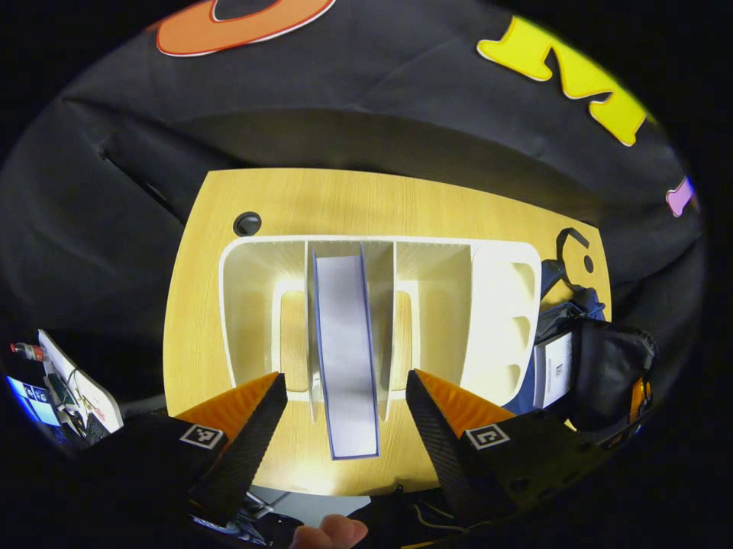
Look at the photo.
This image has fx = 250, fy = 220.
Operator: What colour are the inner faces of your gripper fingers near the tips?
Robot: Orange
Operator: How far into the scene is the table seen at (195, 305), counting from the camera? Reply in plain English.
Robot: Judging by eye, the table seen at (195, 305) is 34.0 cm from the camera.
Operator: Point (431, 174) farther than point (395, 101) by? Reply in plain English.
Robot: The camera's distance to point (431, 174) is greater than its distance to point (395, 101) by 18.3 cm.
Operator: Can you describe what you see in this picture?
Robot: A cream-coloured organiser with compartments sits on a wooden-looking table, with a flat white item with blue edges in its middle section and two gripper fingers reaching in from below.
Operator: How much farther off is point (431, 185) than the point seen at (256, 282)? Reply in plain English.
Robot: Taking the point seen at (256, 282) as the reference, point (431, 185) is farther away by 18.0 cm.
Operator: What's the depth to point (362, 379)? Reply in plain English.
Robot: Judging by eye, point (362, 379) is 13.9 cm from the camera.
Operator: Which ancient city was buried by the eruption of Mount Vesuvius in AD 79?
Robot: Pompeii was buried by that eruption.
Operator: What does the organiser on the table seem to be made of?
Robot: It seems to be made of plastic.
